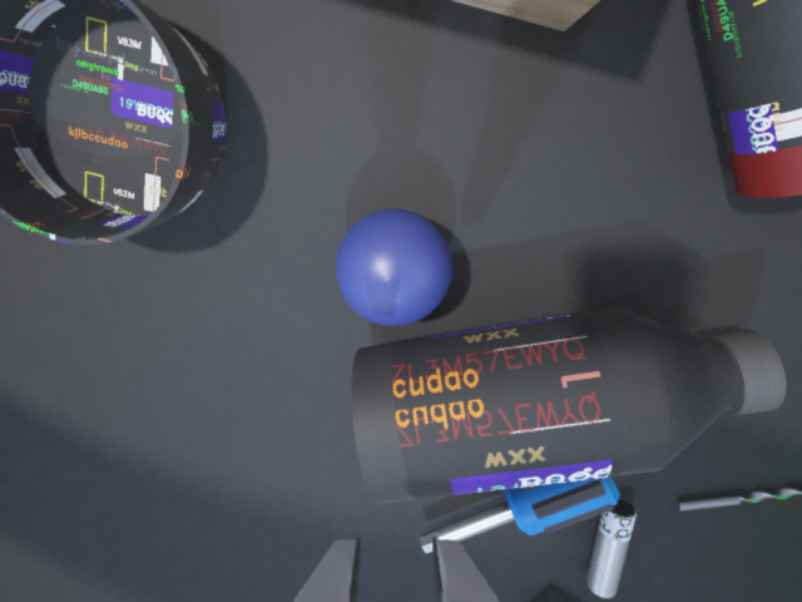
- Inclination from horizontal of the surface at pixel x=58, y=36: 0°
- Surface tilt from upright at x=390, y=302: 70°
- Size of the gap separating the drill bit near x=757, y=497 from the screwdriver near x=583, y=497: 0.039 meters
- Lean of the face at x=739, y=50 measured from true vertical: 17°
